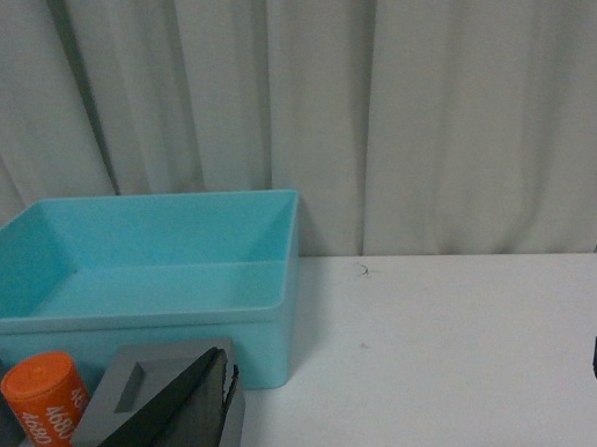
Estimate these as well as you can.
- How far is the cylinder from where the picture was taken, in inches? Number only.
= 12.9
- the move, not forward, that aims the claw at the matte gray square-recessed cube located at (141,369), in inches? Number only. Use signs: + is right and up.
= (-6.9, -7.4)
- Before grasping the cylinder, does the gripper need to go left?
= Yes
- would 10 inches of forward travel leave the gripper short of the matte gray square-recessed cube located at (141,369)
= No
